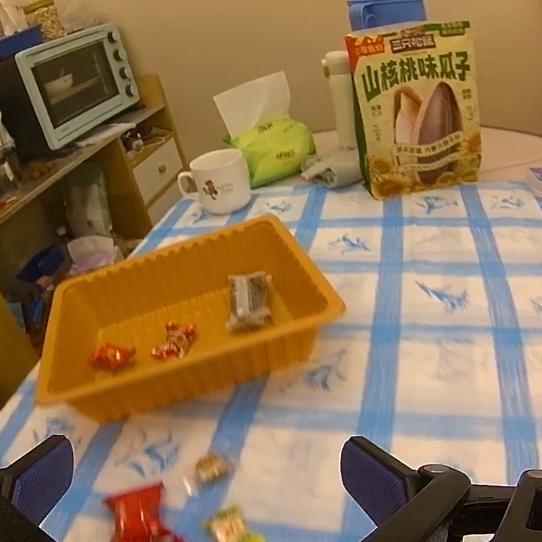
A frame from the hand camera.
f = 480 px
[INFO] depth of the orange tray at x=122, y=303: 55.7 centimetres
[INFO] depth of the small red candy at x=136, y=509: 32.1 centimetres
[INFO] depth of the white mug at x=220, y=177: 68.4 centimetres
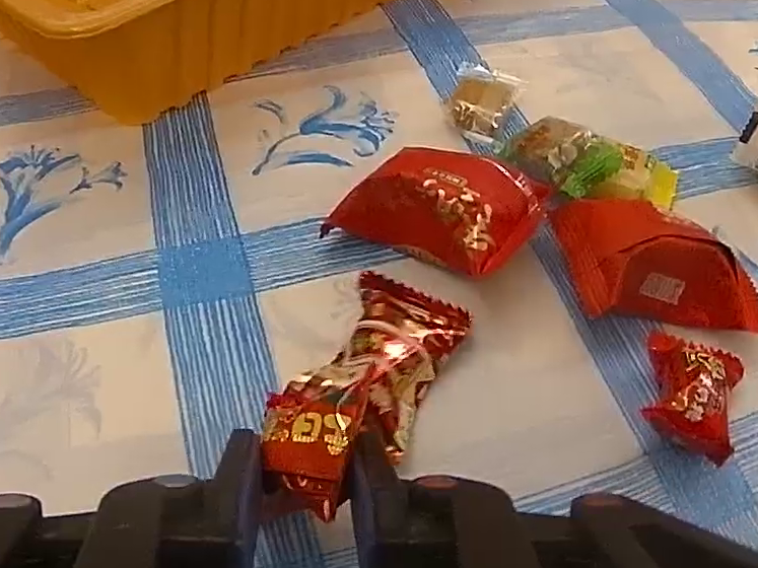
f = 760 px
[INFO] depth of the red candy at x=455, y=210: 21.3 centimetres
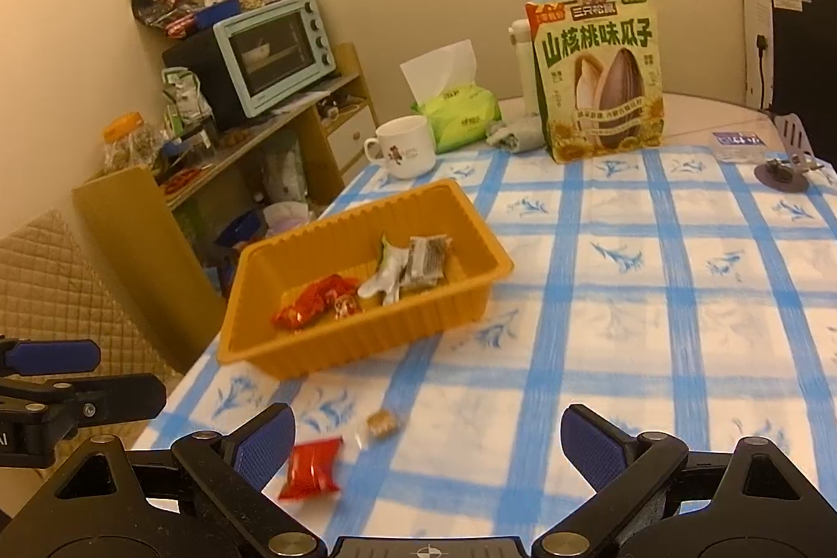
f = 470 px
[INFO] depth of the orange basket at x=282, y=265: 55.0 centimetres
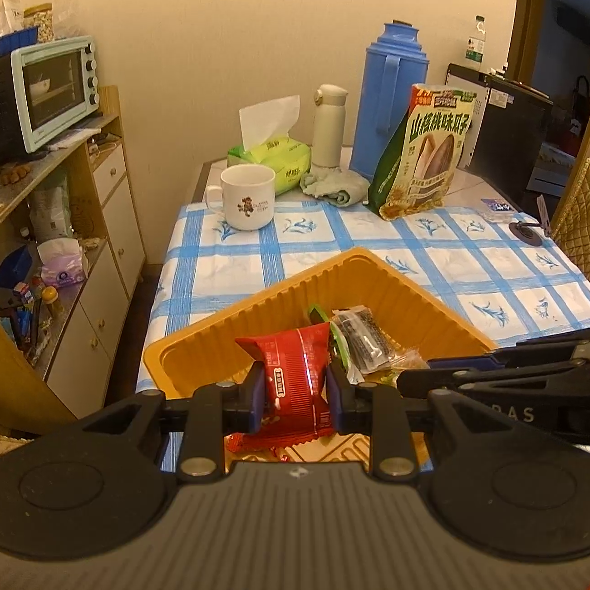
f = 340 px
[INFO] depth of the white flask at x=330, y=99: 63.2 centimetres
